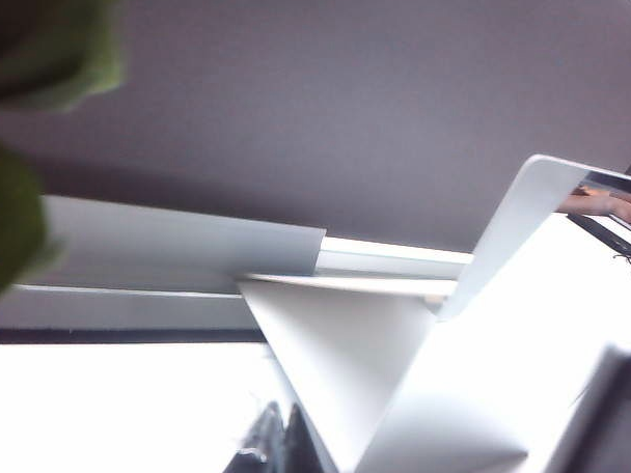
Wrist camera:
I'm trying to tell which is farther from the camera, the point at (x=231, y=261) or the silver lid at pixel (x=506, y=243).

The point at (x=231, y=261).

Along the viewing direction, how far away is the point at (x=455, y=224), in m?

0.558 metres.

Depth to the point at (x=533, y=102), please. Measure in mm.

494 millimetres.

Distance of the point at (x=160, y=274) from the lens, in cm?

41.1 centimetres.

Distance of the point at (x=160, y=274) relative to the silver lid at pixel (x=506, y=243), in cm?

30.2 centimetres.

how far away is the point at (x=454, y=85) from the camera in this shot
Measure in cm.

45.1 centimetres.

